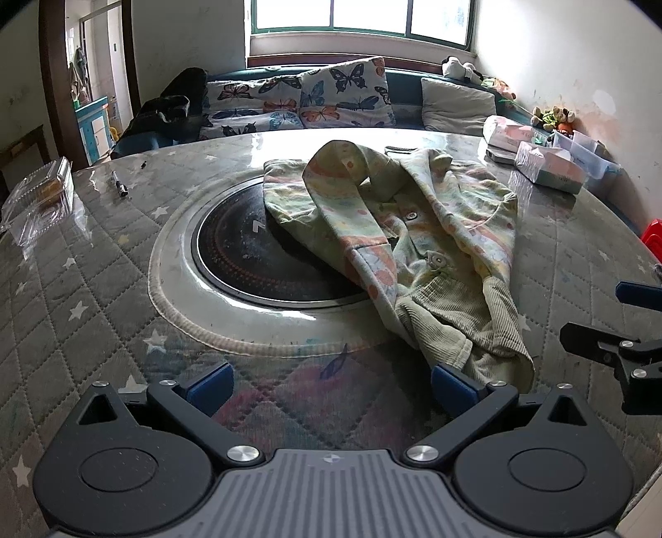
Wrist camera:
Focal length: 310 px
At which pixel can you see the round table, and how far away, in cm? If something is missing from the image, reply "None". column 82, row 290, 22.5 centimeters
Could you estimate how far the spot at pixel column 230, row 444 is from the camera? Answer in cm. Around 6.4 centimeters.
Locate the dark round hob with one point. If something is missing from the image, reply "None". column 248, row 256
Can you see a crumpled jacket? Yes.
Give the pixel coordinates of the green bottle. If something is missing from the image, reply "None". None
